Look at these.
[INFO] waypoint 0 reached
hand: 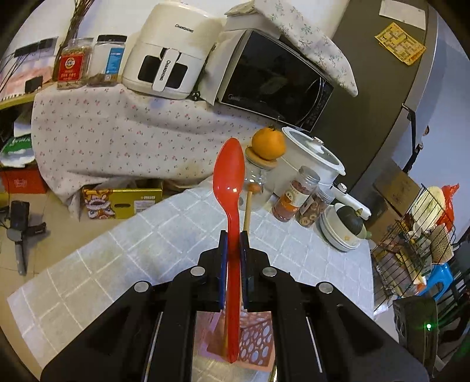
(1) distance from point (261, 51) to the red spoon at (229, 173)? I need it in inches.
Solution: 18.7 inches
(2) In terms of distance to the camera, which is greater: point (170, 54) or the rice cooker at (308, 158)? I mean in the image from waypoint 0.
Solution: The rice cooker at (308, 158)
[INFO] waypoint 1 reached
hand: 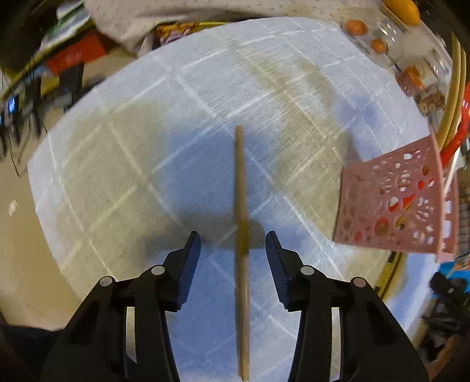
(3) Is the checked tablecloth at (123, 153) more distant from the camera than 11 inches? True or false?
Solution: False
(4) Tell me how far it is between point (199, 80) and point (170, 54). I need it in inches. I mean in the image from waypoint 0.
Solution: 8.1 inches
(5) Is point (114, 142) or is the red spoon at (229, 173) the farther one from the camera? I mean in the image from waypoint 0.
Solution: Point (114, 142)
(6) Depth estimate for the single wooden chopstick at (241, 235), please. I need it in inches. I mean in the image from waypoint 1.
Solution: 5.0 inches
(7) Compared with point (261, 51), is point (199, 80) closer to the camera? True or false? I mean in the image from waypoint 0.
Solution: False
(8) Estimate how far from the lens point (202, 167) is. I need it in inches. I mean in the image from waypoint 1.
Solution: 5.1 inches
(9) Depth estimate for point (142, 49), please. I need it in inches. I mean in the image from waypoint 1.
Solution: 13.3 inches
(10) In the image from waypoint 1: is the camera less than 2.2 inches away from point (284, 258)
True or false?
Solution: False
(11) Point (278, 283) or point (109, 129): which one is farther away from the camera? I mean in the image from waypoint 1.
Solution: Point (109, 129)
